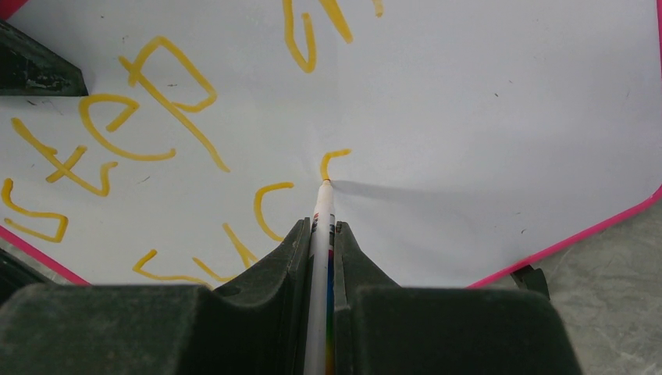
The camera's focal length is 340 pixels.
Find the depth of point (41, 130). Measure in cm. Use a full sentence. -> In this image, the depth of point (41, 130) is roughly 15.9 cm.
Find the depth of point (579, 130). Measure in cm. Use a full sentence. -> In this image, the depth of point (579, 130) is roughly 18.5 cm.
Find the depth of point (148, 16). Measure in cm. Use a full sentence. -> In this image, the depth of point (148, 16) is roughly 13.9 cm.
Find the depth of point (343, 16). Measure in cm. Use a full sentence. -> In this image, the depth of point (343, 16) is roughly 14.6 cm.
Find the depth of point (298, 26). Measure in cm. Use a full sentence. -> In this image, the depth of point (298, 26) is roughly 14.6 cm.
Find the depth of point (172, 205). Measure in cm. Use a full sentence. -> In this image, the depth of point (172, 205) is roughly 18.6 cm.
